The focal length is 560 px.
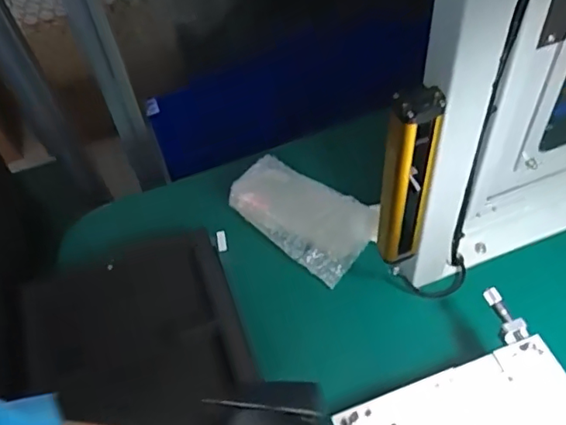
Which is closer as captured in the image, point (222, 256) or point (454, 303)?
point (454, 303)

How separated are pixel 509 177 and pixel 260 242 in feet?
0.982

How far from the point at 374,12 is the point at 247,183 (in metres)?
0.638

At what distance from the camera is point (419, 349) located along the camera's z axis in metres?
0.649

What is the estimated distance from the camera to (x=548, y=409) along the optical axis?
46.4cm

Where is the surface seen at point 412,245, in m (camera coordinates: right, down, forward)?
(0.121, 0.031, 0.525)

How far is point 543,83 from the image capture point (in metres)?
0.500

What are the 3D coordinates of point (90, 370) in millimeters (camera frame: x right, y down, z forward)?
(-216, 177, 632)

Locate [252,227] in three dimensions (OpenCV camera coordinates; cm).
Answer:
(-3.9, 1.9, 71.1)

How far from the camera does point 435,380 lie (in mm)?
478

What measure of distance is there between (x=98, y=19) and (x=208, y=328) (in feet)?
1.441

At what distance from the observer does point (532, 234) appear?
69.5 centimetres

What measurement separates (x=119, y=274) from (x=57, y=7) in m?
0.333

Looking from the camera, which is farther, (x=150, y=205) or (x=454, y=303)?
(x=150, y=205)

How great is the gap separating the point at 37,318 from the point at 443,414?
1.437 feet

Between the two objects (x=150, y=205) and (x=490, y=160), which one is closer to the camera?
(x=490, y=160)

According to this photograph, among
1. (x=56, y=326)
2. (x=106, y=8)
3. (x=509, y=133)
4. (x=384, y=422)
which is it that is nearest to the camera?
(x=384, y=422)

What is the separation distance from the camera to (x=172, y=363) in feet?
2.084

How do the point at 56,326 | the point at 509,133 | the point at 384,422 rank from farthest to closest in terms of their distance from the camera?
the point at 56,326 → the point at 509,133 → the point at 384,422

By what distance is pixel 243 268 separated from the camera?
0.710 metres

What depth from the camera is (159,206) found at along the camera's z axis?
0.739 m

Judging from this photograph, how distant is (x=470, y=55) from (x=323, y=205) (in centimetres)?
31.2

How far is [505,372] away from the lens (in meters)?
0.480
